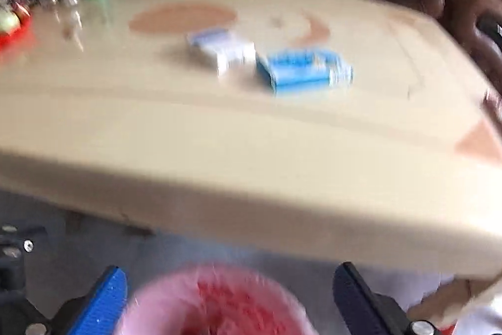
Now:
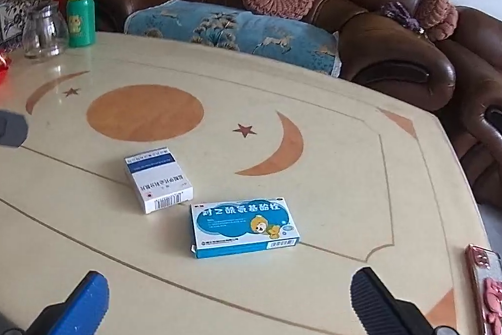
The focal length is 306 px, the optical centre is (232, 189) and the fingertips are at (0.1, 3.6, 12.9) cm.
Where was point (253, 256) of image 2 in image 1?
[320, 90]
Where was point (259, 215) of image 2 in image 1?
[317, 56]
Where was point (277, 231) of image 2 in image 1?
[335, 66]
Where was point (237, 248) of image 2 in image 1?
[307, 83]
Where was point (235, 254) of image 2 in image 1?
[306, 90]
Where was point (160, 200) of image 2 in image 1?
[230, 57]
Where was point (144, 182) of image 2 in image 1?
[212, 45]
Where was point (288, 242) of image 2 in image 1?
[345, 78]
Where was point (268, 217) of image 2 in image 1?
[325, 58]
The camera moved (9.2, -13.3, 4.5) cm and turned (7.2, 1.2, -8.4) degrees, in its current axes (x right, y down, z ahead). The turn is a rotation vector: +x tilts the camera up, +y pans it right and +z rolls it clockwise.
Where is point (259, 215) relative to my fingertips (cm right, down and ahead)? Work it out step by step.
Same point in image 1: (317, 56)
Lens distortion: too large to triangulate
Estimated depth ~ 33.3 cm
Right of the camera = (x - centre x) * depth / focal length = (259 - 232) * 33.3 / 306 = 2.9 cm
Down from the camera = (y - centre y) * depth / focal length = (215 - 189) * 33.3 / 306 = 2.8 cm
Offset = (right, down, depth) - fingertips = (2.9, 2.8, 33.3) - (0.1, 3.6, 12.9) = (2.8, -0.8, 20.4) cm
Is that point where the fingertips would close? no
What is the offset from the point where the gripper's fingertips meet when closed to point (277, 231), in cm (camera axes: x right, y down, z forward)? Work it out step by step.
Same point in image 1: (335, 66)
Lens distortion: too large to triangulate
Estimated depth ~ 32.1 cm
Right of the camera = (x - centre x) * depth / focal length = (277 - 232) * 32.1 / 306 = 4.7 cm
Down from the camera = (y - centre y) * depth / focal length = (231 - 189) * 32.1 / 306 = 4.4 cm
Offset = (right, down, depth) - fingertips = (4.7, 4.4, 32.1) - (0.1, 3.6, 12.9) = (4.6, 0.8, 19.2) cm
Is that point where the fingertips would close? no
